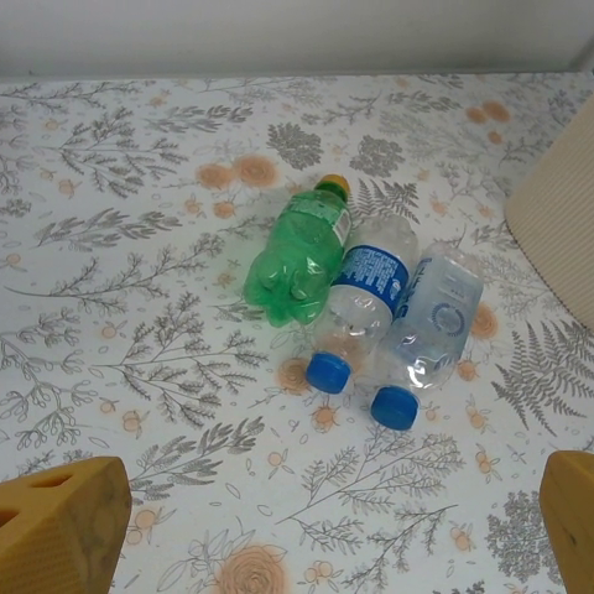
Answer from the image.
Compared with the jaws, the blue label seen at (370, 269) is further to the right in the image.
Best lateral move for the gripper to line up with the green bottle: left.
